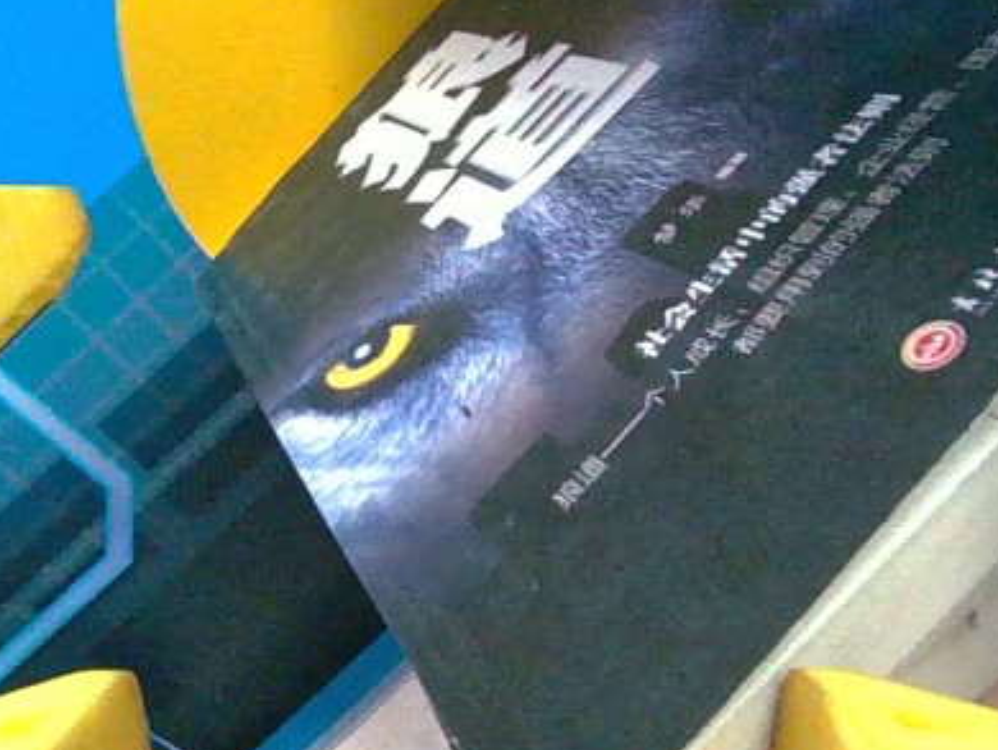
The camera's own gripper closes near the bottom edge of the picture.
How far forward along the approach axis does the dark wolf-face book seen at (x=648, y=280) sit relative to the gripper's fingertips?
6.2cm in the pointing direction.

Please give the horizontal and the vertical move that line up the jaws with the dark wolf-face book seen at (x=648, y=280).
Go 2.7cm to the right and 1.9cm up.

